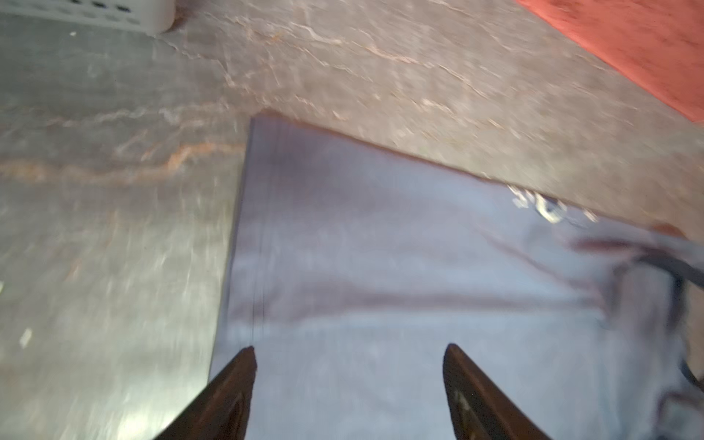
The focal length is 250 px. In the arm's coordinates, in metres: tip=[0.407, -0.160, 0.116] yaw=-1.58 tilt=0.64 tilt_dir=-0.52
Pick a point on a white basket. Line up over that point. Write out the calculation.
White basket: pixel (145, 15)
Going straight down, the gripper lands at: (300, 299)
Gap right in the image ~ -0.099 m
Gap up in the image ~ 0.170 m
Image right, in the arm's axes = (cos(yaw), sin(yaw)) = (cos(-1.58), sin(-1.58)) = (-0.009, -1.000)
Image up, in the arm's axes = (-sin(yaw), cos(yaw)) = (1.000, -0.009)
Move = gap right * image right + gap up * image up = -0.099 * (-0.009, -1.000) + 0.170 * (1.000, -0.009) = (0.171, 0.097) m
New position = tip + move = (0.407, -0.160) + (0.171, 0.097) = (0.578, -0.063) m
Distance to move = sqrt(0.171**2 + 0.097**2) = 0.197 m
Already lined up (within 0.02 m)? 0.197 >= 0.02, so no
